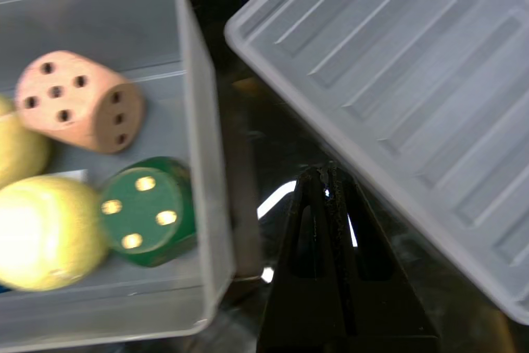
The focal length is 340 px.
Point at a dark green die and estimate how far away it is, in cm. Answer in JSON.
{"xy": [148, 211], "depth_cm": 17.3}
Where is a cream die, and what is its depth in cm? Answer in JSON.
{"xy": [80, 101], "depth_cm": 18.3}
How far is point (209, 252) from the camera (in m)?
0.152
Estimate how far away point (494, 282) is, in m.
0.200
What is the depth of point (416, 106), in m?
0.216
